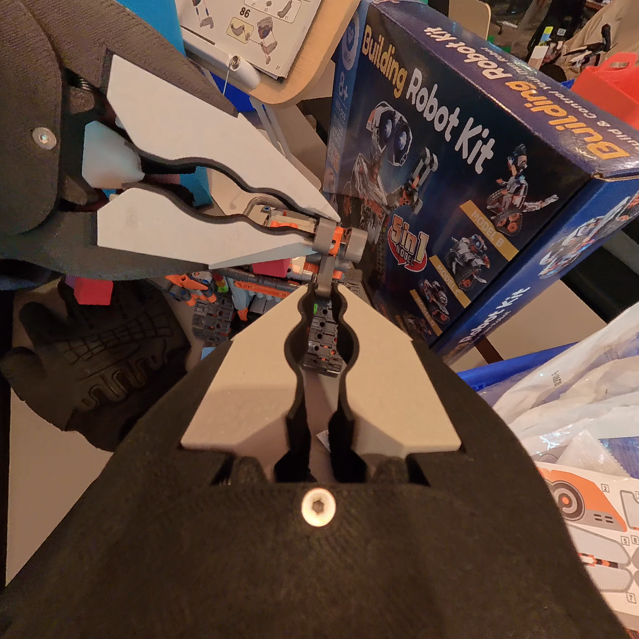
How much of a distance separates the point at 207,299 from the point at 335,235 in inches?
5.97

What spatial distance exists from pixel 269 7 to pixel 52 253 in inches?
12.67

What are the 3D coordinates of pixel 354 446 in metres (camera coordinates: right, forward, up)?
(0.010, 0.077, -0.034)

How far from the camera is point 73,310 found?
0.959 ft

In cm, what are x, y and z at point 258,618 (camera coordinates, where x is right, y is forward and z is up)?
(-0.8, 3.9, -4.0)

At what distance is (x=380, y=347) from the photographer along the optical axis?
0.301ft

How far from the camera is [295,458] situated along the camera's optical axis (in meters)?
0.251

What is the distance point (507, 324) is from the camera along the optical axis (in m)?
0.341

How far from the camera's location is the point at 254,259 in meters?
0.134

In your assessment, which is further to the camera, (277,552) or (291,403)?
(291,403)

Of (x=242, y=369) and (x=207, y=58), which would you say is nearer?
(x=242, y=369)

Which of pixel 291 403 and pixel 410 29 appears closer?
pixel 291 403

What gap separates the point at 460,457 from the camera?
0.062m

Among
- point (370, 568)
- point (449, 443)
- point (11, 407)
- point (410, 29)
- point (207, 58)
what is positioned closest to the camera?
point (370, 568)

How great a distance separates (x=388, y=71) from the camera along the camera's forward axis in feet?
0.736

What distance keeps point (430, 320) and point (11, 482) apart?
375 millimetres

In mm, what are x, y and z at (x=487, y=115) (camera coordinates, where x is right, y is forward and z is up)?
(91, 149, 111)

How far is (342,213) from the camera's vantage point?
14.85 inches

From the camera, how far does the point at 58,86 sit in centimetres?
8.7

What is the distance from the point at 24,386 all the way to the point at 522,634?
0.371 meters

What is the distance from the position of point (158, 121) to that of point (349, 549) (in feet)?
0.448

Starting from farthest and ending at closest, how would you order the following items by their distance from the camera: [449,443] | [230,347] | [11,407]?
[11,407]
[230,347]
[449,443]

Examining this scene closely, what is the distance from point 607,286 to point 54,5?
5.037ft
